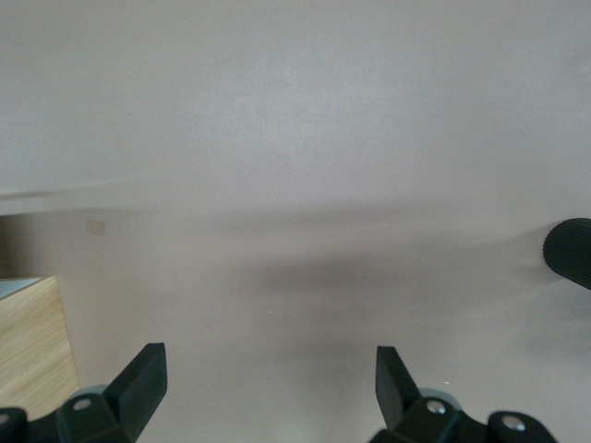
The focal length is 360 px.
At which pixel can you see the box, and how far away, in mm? (29, 351), 504mm
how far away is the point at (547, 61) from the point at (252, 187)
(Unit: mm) 455mm
